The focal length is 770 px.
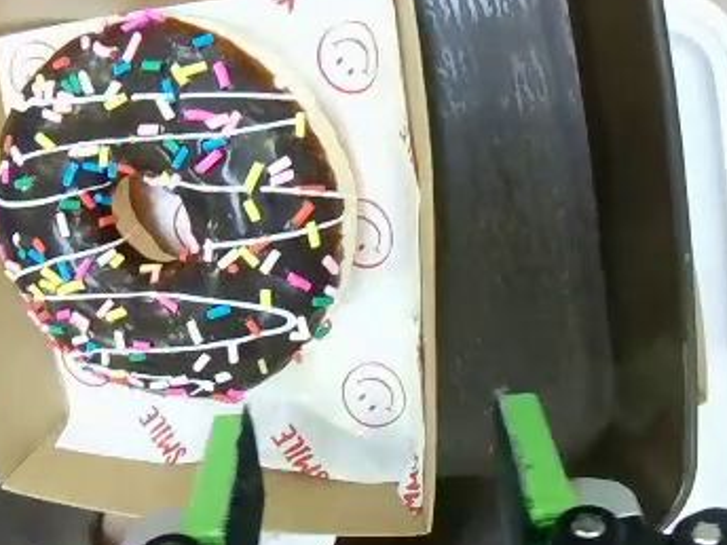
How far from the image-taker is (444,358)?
20.8 centimetres

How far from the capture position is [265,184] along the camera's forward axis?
163 millimetres

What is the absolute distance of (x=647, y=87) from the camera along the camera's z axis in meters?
0.157

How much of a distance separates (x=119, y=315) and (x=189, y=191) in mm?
38

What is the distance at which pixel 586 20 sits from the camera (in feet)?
0.561

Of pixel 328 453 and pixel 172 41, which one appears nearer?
pixel 172 41

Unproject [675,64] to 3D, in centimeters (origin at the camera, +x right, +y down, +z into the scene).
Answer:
(14.7, -9.6, 33.0)

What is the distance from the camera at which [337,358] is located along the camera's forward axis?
7.84 inches

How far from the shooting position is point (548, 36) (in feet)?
0.581

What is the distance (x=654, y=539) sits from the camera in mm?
105

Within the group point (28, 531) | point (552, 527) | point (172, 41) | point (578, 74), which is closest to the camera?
point (552, 527)

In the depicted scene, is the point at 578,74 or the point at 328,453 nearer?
the point at 578,74

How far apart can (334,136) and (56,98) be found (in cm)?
6.6

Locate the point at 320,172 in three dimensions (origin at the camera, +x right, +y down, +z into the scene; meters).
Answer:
(-0.009, -0.022, 0.164)

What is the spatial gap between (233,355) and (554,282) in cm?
8.5

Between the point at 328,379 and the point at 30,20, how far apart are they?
124mm

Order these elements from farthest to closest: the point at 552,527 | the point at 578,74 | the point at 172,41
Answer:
the point at 578,74
the point at 172,41
the point at 552,527

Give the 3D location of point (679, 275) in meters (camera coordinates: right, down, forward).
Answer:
(0.072, 0.002, 0.165)

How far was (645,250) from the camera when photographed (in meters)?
0.175

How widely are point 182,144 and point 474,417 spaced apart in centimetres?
11.1

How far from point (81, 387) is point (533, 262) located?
141 mm

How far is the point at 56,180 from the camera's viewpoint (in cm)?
16.9
